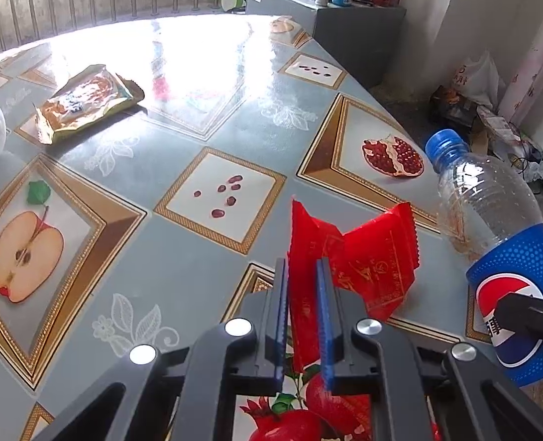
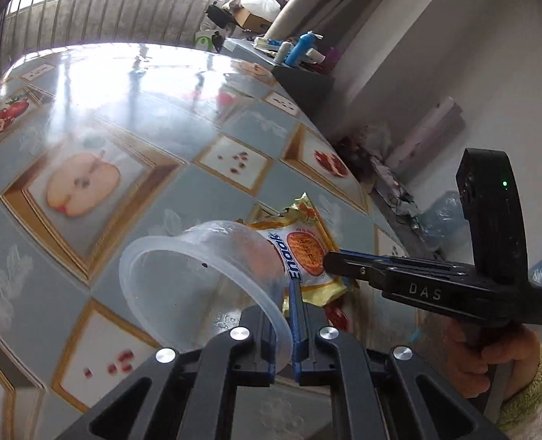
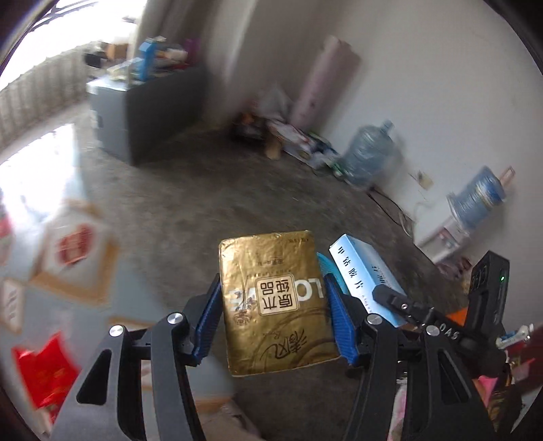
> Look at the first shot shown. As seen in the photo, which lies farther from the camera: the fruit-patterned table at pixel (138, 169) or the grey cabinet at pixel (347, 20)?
The grey cabinet
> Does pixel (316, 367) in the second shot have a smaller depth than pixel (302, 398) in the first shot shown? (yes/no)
Yes
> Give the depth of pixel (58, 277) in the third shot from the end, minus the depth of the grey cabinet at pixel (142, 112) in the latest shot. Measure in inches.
-20.6 inches
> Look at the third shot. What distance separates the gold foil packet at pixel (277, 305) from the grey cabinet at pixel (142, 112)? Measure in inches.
~37.9 inches
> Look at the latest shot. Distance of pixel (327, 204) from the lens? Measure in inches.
~41.3 inches
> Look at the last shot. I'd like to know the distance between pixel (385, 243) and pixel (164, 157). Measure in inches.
~49.2 inches
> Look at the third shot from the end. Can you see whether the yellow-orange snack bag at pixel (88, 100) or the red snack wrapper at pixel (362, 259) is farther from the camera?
The yellow-orange snack bag
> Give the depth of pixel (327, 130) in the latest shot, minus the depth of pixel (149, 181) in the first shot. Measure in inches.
45.6 inches
